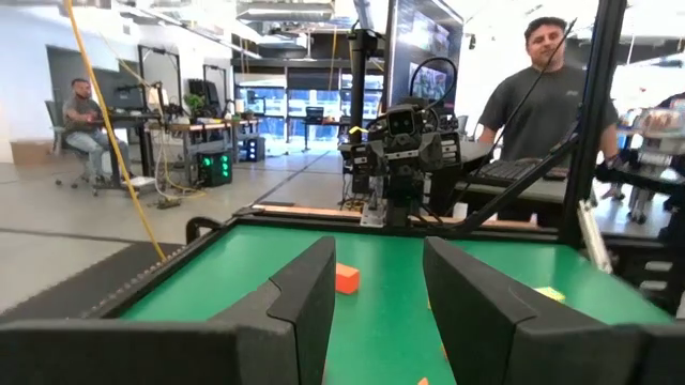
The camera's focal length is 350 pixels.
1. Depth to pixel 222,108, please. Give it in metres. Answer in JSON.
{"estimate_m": 5.595}
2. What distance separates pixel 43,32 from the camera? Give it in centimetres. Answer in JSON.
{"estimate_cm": 472.6}
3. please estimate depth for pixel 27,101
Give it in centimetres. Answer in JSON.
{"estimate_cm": 468.4}
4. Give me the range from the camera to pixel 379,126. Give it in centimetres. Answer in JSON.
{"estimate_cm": 61.5}
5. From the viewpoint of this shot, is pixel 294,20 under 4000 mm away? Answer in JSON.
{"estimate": false}
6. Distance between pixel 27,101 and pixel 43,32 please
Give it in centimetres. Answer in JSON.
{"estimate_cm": 97.2}
